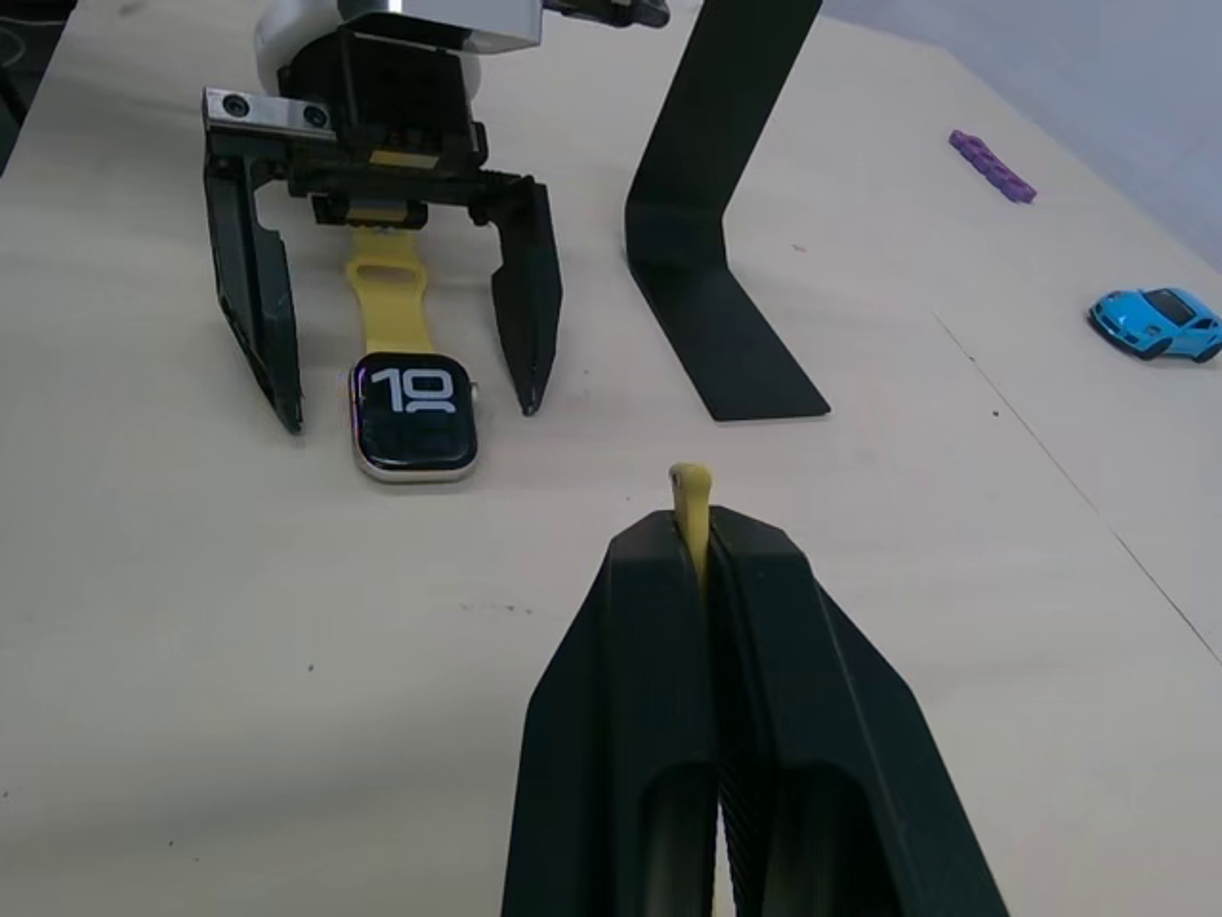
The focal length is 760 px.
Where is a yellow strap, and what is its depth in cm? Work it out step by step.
Position in the image: (388, 276)
Edge pixels: (358, 294), (424, 288)
Apparent size = sqrt((424 - 358)^2 + (294 - 288)^2) = 66 px
True size ≈ 2.3 cm
Depth = focal length * true size / apparent size = 760 * 2.3 / 66 = 26.5 cm
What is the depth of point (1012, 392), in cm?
36.6
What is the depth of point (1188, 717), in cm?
25.1
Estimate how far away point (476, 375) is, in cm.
25.4
